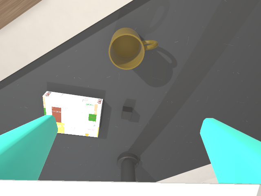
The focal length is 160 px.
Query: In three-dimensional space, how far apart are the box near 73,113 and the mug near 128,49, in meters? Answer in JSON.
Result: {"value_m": 0.254}
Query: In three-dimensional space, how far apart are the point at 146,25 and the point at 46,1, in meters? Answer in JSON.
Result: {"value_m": 0.876}
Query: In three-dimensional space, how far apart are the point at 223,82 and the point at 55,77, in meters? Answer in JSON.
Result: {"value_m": 0.502}
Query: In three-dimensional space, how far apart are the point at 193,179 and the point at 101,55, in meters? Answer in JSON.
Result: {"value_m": 2.063}
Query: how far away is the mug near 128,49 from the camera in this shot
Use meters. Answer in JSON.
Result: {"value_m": 0.428}
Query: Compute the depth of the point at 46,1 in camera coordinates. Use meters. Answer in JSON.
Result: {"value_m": 0.965}
